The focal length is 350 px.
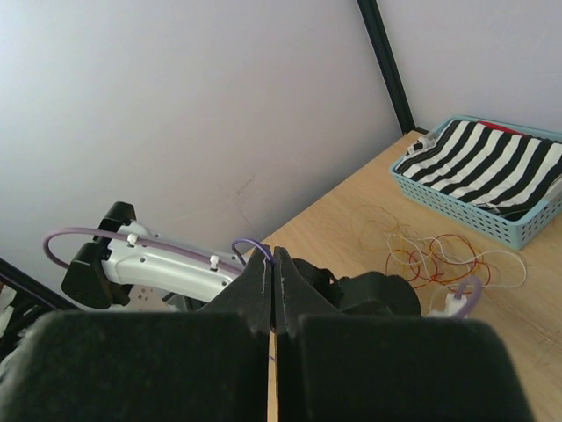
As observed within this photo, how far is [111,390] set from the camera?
29 millimetres

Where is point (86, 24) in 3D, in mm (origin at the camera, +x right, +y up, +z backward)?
(-353, 335, -607)

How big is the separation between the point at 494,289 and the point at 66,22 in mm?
858

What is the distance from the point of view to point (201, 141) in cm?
79.0

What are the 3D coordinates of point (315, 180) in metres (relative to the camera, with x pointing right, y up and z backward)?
(0.089, 0.088, -0.966)

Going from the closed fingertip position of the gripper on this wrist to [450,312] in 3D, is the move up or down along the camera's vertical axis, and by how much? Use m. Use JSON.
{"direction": "down", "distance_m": 0.142}

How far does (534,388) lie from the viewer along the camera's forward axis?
443 millimetres

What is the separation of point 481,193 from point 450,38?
12.18 inches

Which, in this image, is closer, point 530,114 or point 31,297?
point 530,114

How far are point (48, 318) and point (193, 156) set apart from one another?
80.1 cm

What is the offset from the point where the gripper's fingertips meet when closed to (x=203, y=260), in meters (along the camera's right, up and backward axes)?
(-0.083, -0.035, -0.226)

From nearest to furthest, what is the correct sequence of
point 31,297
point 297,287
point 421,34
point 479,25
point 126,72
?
point 297,287 → point 479,25 → point 126,72 → point 421,34 → point 31,297

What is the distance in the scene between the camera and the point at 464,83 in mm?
704

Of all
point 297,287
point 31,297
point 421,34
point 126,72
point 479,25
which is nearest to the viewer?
point 297,287

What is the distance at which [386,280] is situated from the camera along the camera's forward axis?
35.5cm

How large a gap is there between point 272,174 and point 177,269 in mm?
567

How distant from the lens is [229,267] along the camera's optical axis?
374mm

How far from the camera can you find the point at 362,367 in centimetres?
3.0

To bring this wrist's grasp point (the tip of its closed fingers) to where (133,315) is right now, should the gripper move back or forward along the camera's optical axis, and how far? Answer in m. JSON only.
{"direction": "back", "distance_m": 0.116}

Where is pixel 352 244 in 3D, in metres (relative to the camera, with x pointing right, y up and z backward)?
(0.152, -0.073, -0.763)

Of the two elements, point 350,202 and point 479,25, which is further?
point 350,202

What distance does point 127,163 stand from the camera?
74.8 cm

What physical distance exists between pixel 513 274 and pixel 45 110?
88.3cm

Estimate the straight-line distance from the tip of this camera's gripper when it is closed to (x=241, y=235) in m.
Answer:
0.818

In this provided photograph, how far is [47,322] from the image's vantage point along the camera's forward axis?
0.033 meters

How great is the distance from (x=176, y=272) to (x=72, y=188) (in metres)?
0.510

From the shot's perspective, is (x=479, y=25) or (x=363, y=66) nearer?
(x=479, y=25)
